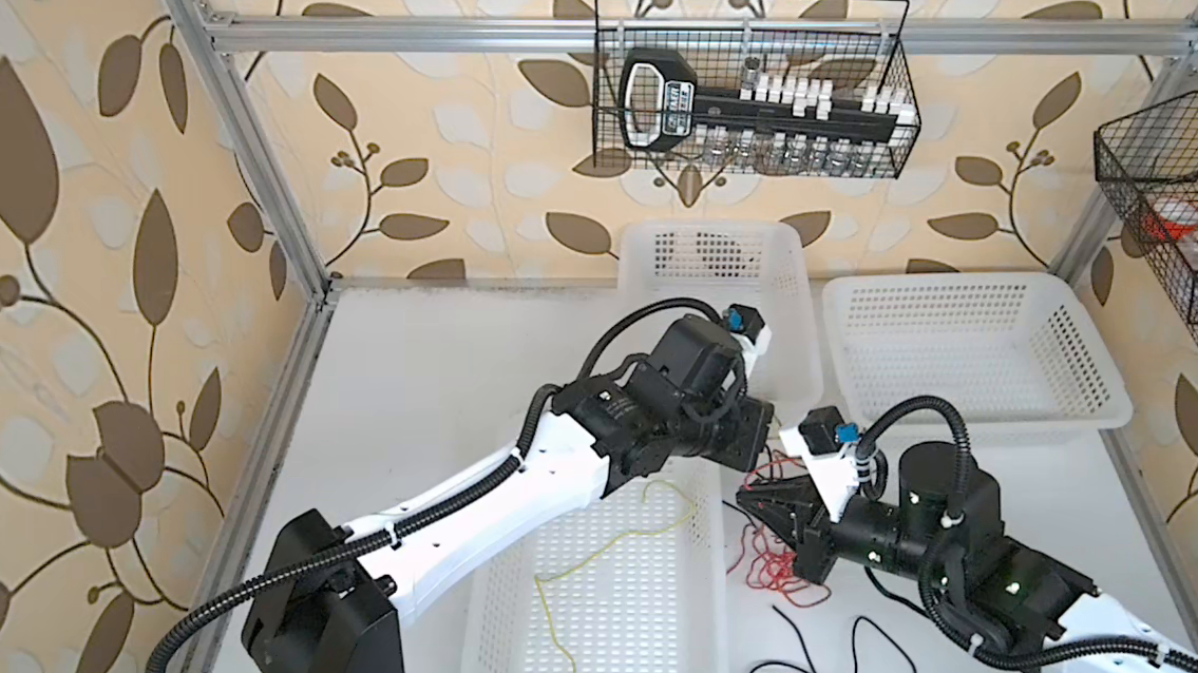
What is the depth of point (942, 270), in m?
1.229
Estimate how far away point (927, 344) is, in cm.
113.4
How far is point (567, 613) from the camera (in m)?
0.895
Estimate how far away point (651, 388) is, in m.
0.619
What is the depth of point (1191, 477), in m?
0.972
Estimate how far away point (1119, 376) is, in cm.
97.5
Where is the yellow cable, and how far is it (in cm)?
(673, 525), 94.9 cm
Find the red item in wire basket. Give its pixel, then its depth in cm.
(1178, 231), 82.1 cm
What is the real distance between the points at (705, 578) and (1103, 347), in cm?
61.5
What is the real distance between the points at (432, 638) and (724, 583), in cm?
29.7
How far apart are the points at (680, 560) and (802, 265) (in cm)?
45.9
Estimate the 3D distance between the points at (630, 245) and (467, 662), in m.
0.621
